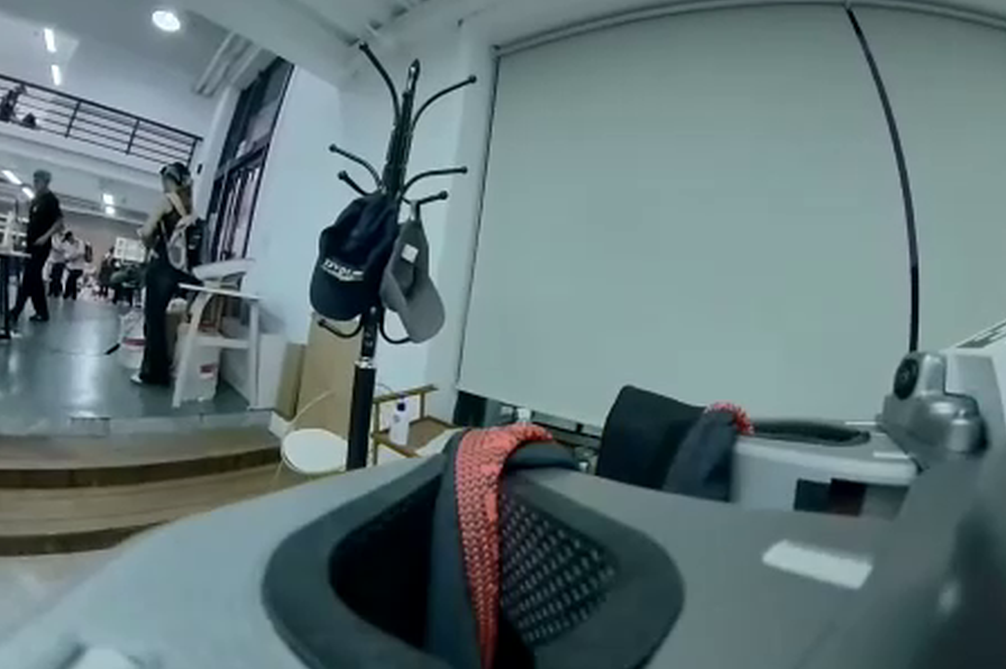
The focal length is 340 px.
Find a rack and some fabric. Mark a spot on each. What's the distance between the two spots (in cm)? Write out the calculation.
Rack: pixel (389, 182), depth ≈ 73.5 cm
Fabric: pixel (409, 254), depth ≈ 72.2 cm
Gap in the image plane ≈ 17.3 cm
Depth gap = 73.5 - 72.2 = 1.3 cm
Straight-line distance = √(gap in the image plane² + depth gap²) = √(17.3² + 1.3²) = 17.3 cm
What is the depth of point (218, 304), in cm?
213.9
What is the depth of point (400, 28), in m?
1.763
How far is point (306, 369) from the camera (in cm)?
190.8
